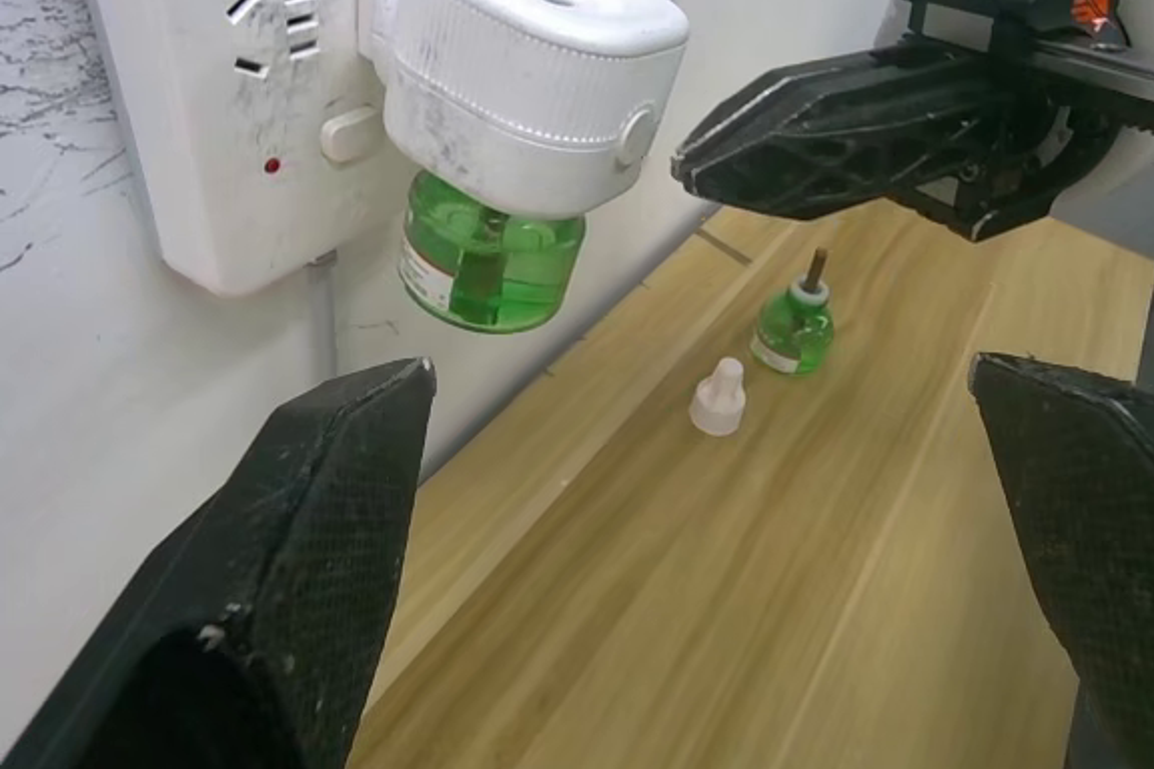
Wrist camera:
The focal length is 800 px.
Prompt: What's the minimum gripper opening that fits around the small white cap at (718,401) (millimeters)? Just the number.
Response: 28

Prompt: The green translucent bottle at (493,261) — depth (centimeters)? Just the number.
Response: 17.8

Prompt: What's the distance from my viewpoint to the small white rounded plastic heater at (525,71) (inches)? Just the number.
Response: 5.7

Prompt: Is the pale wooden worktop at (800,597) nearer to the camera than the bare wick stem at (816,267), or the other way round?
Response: pale wooden worktop

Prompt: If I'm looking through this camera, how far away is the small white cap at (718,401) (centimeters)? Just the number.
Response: 40.6

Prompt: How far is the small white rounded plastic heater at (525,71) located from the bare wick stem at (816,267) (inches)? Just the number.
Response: 12.0

